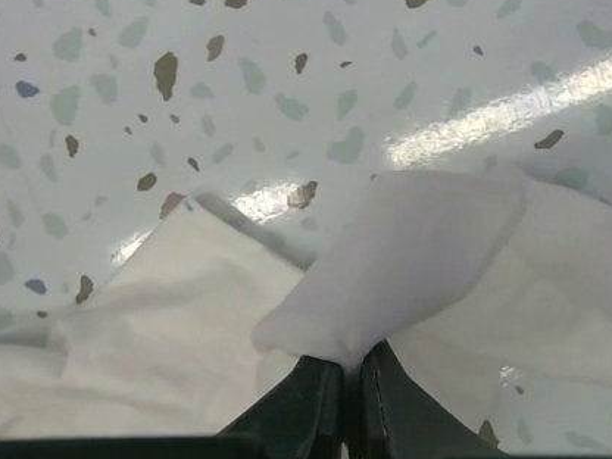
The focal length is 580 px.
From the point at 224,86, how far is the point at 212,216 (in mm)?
69

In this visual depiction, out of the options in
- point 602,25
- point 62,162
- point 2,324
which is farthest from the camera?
point 2,324

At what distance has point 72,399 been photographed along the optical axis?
344mm

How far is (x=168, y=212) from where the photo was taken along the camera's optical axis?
0.335m

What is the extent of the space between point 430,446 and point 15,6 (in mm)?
367

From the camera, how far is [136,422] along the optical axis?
0.332 metres

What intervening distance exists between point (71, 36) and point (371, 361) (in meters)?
0.301

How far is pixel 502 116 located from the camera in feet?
0.891

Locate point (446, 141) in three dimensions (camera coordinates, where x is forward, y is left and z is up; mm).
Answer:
(282, -69, 43)

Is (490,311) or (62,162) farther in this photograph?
(62,162)

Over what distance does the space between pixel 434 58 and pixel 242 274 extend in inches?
5.80

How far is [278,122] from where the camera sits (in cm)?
30.8

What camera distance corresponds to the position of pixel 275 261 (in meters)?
0.309

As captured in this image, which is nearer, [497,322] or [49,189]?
[497,322]

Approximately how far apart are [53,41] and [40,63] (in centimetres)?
1.5

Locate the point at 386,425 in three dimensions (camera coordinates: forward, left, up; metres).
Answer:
(0.080, -0.011, -0.028)

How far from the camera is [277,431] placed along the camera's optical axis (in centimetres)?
7.9

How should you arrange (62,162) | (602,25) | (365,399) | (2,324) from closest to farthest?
(365,399) → (602,25) → (62,162) → (2,324)

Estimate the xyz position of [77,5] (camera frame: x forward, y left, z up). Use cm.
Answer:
(33.8, 12.5, 12.3)

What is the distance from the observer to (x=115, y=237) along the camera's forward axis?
0.349m

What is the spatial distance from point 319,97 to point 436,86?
5.9 centimetres

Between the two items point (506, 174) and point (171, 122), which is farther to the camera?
point (171, 122)

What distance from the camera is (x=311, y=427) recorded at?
3.16 inches
